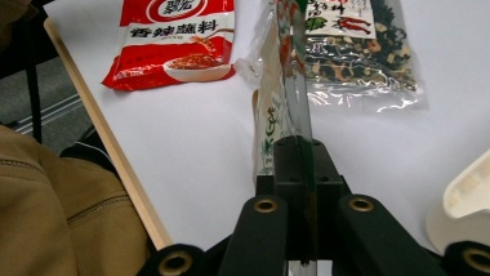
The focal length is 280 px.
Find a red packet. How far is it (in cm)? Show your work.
Position in the image: (177, 22)
Endpoints: (120, 37), (232, 37)
Span in pixels = 232 - 120 = 112 px
Real span ≈ 14.5 cm
Depth = focal length × real span / span in pixels = 280 × 14.5 / 112 = 36.2 cm
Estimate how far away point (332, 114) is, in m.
0.281
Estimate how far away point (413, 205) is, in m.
0.228
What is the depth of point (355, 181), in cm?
24.3
